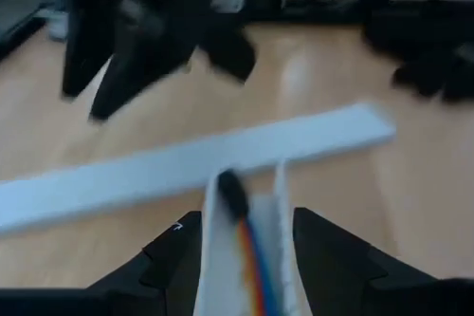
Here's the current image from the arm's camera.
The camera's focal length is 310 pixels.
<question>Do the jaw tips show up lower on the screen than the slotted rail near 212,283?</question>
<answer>No.</answer>
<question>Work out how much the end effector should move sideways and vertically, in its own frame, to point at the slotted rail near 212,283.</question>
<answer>Move 13 mm to the left and 85 mm down.</answer>
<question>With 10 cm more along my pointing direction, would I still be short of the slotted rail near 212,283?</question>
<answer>no</answer>
